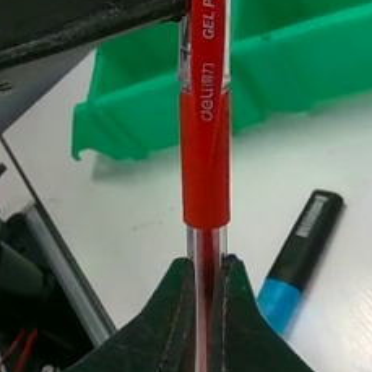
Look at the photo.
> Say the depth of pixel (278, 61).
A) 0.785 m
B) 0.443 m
B) 0.443 m
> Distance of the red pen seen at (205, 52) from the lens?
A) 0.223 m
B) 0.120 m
B) 0.120 m
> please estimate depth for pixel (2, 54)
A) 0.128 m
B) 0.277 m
A) 0.128 m
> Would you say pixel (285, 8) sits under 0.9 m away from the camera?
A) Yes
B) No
A) Yes
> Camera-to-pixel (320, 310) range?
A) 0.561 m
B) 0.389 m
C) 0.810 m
B) 0.389 m
